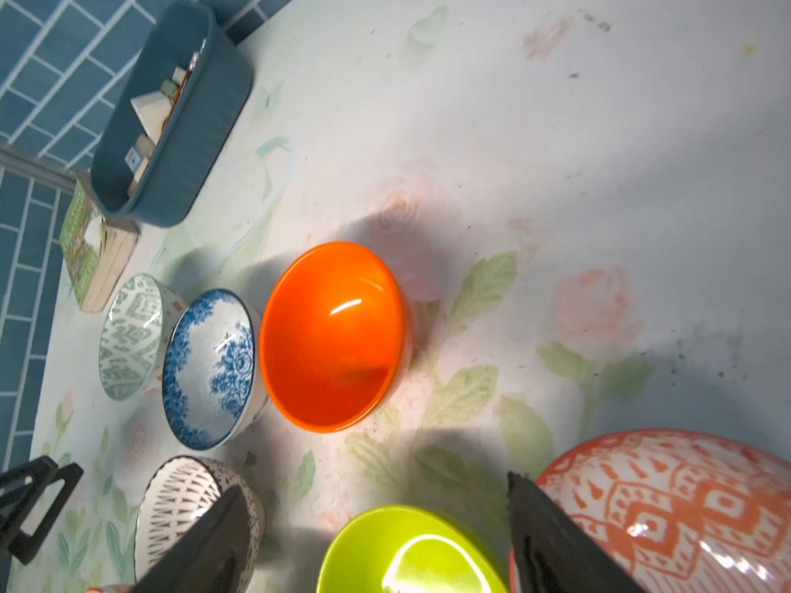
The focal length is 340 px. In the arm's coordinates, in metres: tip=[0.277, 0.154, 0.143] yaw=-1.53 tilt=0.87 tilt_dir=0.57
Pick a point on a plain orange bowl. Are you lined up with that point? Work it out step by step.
Plain orange bowl: pixel (337, 323)
Going straight down, the gripper lands at: (486, 444)
Offset right in the image ≈ -0.100 m
Offset up in the image ≈ 0.077 m
Image right, in the arm's axes = (cos(yaw), sin(yaw)) = (cos(-1.53), sin(-1.53)) = (0.041, -0.999)
Image up, in the arm's axes = (-sin(yaw), cos(yaw)) = (0.999, 0.041)
Move = offset right × image right + offset up × image up = -0.100 × (0.041, -0.999) + 0.077 × (0.999, 0.041) = (0.073, 0.103) m
Target = tip + move = (0.277, 0.154) + (0.073, 0.103) = (0.350, 0.257) m
Distance to move = √(0.073² + 0.103²) = 0.126 m
Lined up (within 0.02 m)? 0.126 ≥ 0.02, so no
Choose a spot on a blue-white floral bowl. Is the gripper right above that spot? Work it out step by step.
Blue-white floral bowl: pixel (214, 389)
Going straight down, the gripper lands at: (486, 444)
Offset right in the image ≈ -0.234 m
Offset up in the image ≈ 0.032 m
Image right, in the arm's axes = (cos(yaw), sin(yaw)) = (cos(-1.53), sin(-1.53)) = (0.041, -0.999)
Image up, in the arm's axes = (-sin(yaw), cos(yaw)) = (0.999, 0.041)
Move = offset right × image right + offset up × image up = -0.234 × (0.041, -0.999) + 0.032 × (0.999, 0.041) = (0.022, 0.235) m
Target = tip + move = (0.277, 0.154) + (0.022, 0.235) = (0.299, 0.389) m
Distance to move = √(0.022² + 0.235²) = 0.236 m
Lined up (within 0.02 m)? 0.236 ≥ 0.02, so no
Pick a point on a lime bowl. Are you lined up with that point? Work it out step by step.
Lime bowl: pixel (397, 550)
Going straight down, the gripper lands at: (486, 444)
Offset right in the image ≈ -0.057 m
Offset up in the image ≈ -0.061 m
Image right, in the arm's axes = (cos(yaw), sin(yaw)) = (cos(-1.53), sin(-1.53)) = (0.041, -0.999)
Image up, in the arm's axes = (-sin(yaw), cos(yaw)) = (0.999, 0.041)
Move = offset right × image right + offset up × image up = -0.057 × (0.041, -0.999) + (-0.061) × (0.999, 0.041) = (-0.063, 0.054) m
Target = tip + move = (0.277, 0.154) + (-0.063, 0.054) = (0.214, 0.208) m
Distance to move = √((-0.063)² + 0.054²) = 0.083 m
Lined up (within 0.02 m)? 0.083 ≥ 0.02, so no
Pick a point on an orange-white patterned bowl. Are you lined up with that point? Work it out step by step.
Orange-white patterned bowl: pixel (707, 516)
Going straight down, the gripper lands at: (486, 444)
Offset right in the image ≈ 0.096 m
Offset up in the image ≈ -0.022 m
Image right, in the arm's axes = (cos(yaw), sin(yaw)) = (cos(-1.53), sin(-1.53)) = (0.041, -0.999)
Image up, in the arm's axes = (-sin(yaw), cos(yaw)) = (0.999, 0.041)
Move = offset right × image right + offset up × image up = 0.096 × (0.041, -0.999) + (-0.022) × (0.999, 0.041) = (-0.018, -0.097) m
Target = tip + move = (0.277, 0.154) + (-0.018, -0.097) = (0.259, 0.057) m
Distance to move = √((-0.018)² + (-0.097)²) = 0.099 m
Lined up (within 0.02 m)? 0.099 ≥ 0.02, so no
